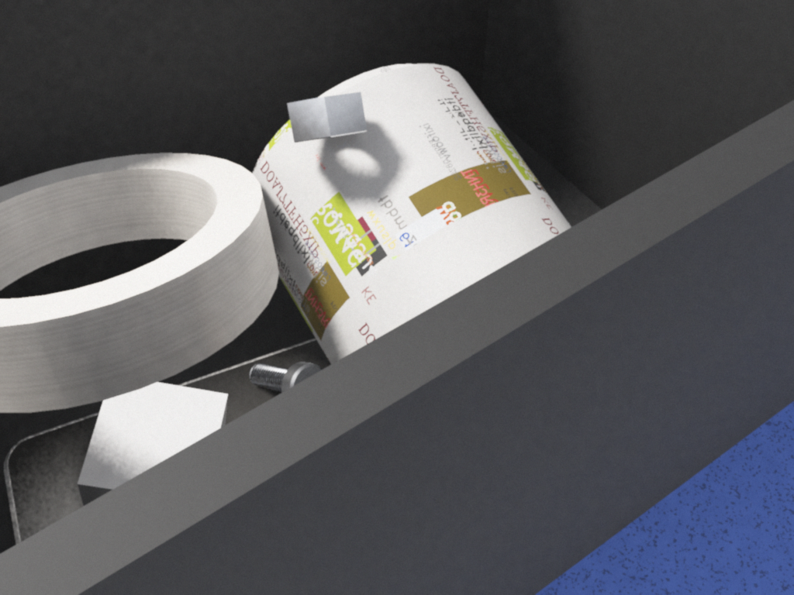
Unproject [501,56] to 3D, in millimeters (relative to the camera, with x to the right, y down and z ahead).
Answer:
(45, -104, 379)

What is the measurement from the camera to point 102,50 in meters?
0.277

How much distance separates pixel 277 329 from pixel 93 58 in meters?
0.116

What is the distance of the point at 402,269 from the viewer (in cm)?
23.3

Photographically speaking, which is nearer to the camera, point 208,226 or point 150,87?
point 208,226

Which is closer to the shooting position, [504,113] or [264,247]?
[264,247]

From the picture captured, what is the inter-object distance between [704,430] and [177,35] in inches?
8.17

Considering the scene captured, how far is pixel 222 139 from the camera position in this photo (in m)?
0.331

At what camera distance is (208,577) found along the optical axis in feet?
0.408

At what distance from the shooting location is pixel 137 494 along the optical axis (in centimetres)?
11.4

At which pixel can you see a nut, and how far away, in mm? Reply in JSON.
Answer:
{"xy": [327, 117], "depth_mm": 222}

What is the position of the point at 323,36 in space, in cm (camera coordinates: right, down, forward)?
(-2.7, -9.7, 32.6)

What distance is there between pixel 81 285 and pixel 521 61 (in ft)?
0.655

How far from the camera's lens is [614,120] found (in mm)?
336

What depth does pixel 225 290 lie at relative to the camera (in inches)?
8.58

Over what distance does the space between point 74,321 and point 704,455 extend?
0.199 m

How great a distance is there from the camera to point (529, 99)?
0.377 meters
